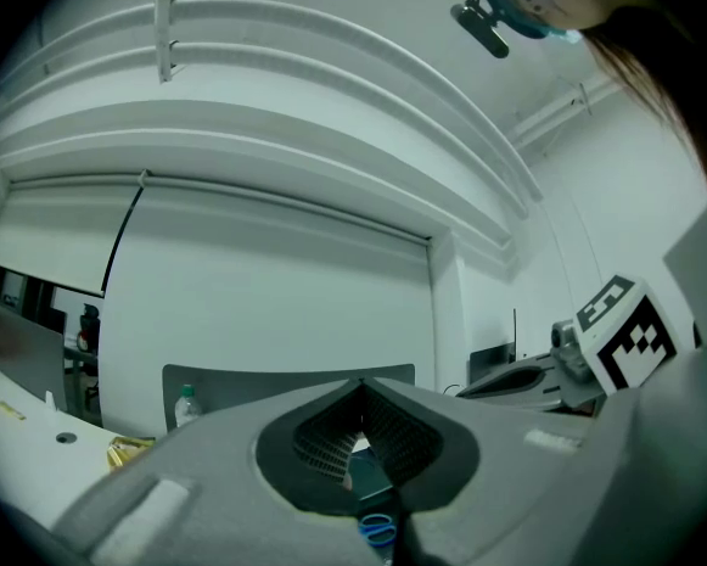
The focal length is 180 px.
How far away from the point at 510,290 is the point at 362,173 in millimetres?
1789

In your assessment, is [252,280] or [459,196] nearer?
[252,280]

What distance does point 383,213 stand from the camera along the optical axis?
1.050 metres

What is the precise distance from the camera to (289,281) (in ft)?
2.693

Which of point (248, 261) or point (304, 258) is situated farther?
point (304, 258)

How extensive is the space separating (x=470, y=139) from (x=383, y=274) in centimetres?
157.5

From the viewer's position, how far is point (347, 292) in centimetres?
92.9

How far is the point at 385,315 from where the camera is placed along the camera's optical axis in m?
0.988

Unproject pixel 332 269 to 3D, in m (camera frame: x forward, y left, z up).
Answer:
(0.928, 0.105, 0.068)

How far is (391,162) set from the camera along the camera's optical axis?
93.2 centimetres

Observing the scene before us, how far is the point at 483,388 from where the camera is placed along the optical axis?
149 millimetres

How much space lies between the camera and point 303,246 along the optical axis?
2.934 ft

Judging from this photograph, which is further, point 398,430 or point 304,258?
point 304,258

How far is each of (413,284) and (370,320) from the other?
0.397 metres

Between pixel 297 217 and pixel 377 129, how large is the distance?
2.347 feet

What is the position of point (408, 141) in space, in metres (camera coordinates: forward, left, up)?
(1.024, -0.349, 0.947)

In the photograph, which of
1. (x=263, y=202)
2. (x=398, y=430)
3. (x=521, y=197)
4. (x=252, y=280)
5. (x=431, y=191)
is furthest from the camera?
(x=521, y=197)

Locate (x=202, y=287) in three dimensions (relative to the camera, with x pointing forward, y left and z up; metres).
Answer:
(0.656, 0.630, -0.016)

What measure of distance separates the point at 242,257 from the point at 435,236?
121.1 cm

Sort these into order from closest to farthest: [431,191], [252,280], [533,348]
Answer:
[252,280], [431,191], [533,348]

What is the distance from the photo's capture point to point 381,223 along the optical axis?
1.111 meters

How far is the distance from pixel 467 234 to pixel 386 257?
77.1cm

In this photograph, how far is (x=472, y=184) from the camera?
133.8cm
